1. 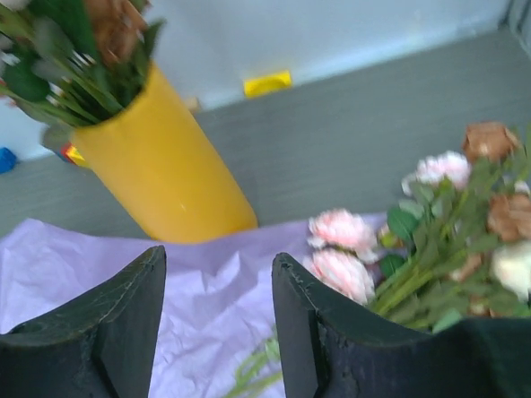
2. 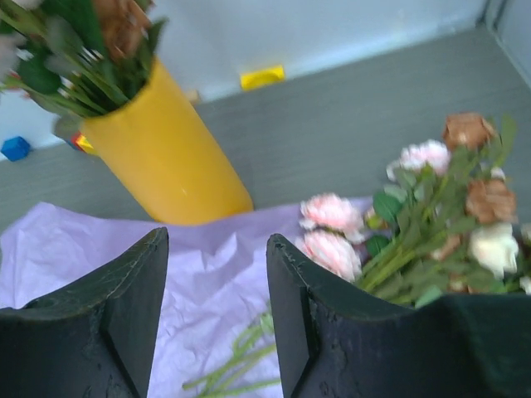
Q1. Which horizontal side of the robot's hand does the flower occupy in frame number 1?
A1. right

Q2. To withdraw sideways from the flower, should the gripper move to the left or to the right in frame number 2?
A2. left

